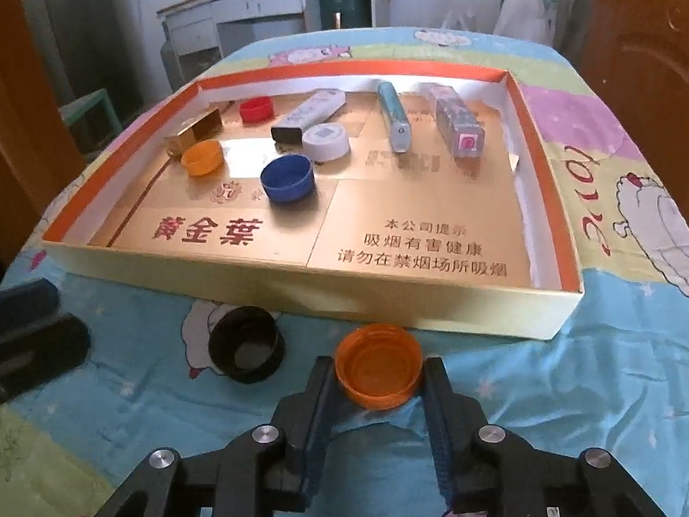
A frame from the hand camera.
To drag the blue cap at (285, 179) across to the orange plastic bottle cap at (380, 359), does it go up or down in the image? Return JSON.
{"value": "down"}

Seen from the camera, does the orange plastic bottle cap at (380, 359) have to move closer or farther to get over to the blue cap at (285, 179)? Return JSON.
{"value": "farther"}

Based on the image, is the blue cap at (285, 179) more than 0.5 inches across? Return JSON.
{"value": true}

